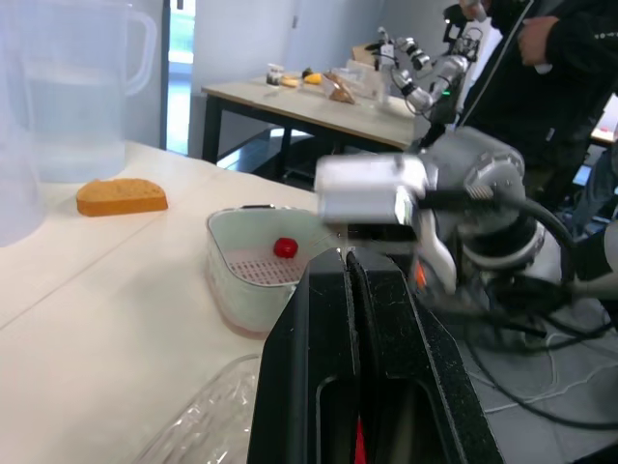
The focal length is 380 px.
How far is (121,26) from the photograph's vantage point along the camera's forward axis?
572 millimetres

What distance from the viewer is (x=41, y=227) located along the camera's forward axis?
0.476 meters

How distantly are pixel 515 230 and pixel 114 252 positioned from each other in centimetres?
42.8

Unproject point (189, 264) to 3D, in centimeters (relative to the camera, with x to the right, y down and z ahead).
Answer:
(-14.8, 3.8, 46.1)

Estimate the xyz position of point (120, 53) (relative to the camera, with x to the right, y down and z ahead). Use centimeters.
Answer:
(-30.0, -28.1, 58.9)

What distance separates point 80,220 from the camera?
1.657ft

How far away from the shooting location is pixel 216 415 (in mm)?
294

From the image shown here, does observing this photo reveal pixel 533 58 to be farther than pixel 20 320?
Yes

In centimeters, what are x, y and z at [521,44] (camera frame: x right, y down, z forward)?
(49.6, -44.5, 89.0)

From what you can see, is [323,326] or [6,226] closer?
[323,326]

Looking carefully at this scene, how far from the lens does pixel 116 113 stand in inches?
23.61

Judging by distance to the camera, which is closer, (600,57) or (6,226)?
(6,226)

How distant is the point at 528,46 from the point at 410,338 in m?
1.057

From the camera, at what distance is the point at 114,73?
1.920ft

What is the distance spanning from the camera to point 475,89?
1.109m

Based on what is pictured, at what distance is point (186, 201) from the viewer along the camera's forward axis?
1.992ft

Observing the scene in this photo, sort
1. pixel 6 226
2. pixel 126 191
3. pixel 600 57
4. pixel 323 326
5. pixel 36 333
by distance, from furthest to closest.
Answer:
pixel 600 57, pixel 126 191, pixel 6 226, pixel 36 333, pixel 323 326

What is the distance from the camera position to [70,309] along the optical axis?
0.369 metres

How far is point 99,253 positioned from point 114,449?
0.838 feet

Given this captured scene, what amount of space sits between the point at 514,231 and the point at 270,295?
208 millimetres

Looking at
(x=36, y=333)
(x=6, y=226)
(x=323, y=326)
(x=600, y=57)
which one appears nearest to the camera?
(x=323, y=326)

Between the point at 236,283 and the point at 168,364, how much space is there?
0.299 feet
